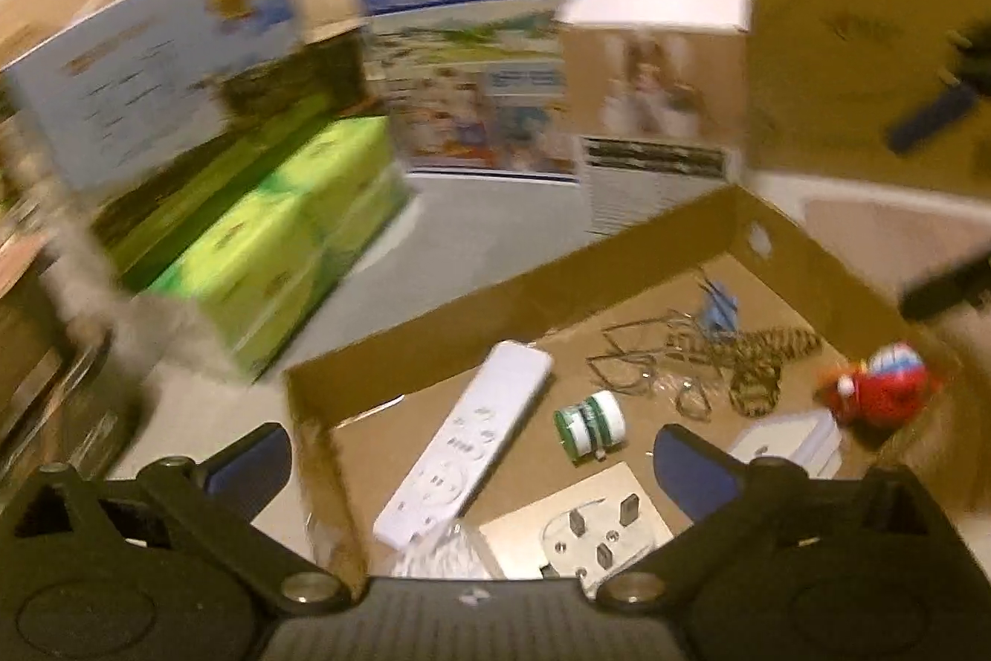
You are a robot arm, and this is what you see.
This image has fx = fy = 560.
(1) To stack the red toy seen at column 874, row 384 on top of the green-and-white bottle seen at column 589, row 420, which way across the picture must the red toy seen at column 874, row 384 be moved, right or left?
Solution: Left.
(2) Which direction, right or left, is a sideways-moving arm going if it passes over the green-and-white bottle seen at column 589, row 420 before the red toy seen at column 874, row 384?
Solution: Right.
